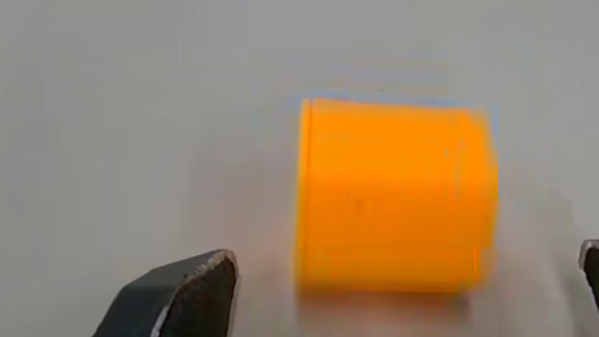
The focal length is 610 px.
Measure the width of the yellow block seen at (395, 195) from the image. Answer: 3.2 cm, roughly.
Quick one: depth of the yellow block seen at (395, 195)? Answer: Depth: 9.6 cm.
